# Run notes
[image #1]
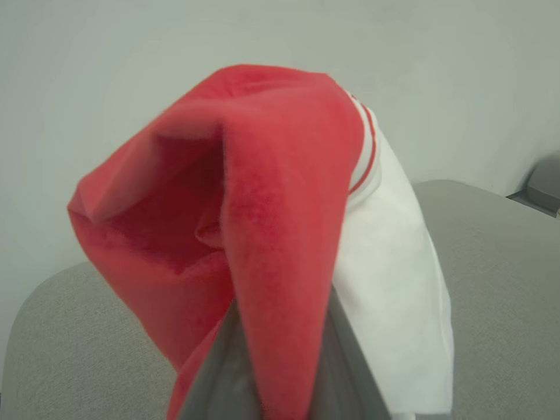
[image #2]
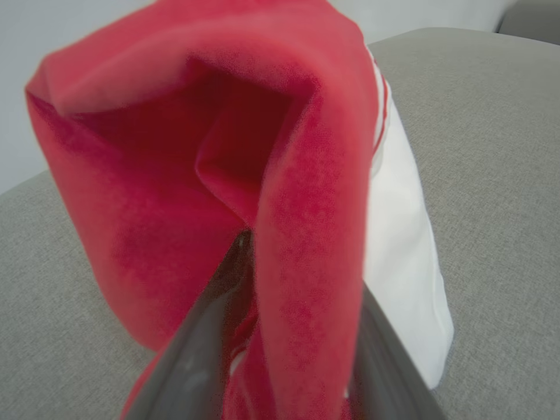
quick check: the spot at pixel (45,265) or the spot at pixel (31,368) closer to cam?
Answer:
the spot at pixel (31,368)
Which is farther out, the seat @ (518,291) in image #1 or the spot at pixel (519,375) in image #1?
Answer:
The seat @ (518,291) in image #1 lies farther out.
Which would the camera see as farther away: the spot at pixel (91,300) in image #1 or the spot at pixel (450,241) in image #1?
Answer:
I think the spot at pixel (450,241) in image #1.
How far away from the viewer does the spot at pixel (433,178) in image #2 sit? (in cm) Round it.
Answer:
Close to 21 centimetres.
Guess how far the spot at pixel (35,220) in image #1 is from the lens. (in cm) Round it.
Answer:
That's 40 centimetres.
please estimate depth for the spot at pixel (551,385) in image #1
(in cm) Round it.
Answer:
Maybe 27 centimetres.
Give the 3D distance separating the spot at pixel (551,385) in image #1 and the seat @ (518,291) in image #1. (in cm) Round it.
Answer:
I'd say 16 centimetres.
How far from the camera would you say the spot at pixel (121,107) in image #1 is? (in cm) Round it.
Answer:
Somewhere near 39 centimetres.
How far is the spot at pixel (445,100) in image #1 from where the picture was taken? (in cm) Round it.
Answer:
That's 61 centimetres.
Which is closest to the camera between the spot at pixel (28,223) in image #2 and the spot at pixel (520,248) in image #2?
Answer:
I'd say the spot at pixel (520,248) in image #2.
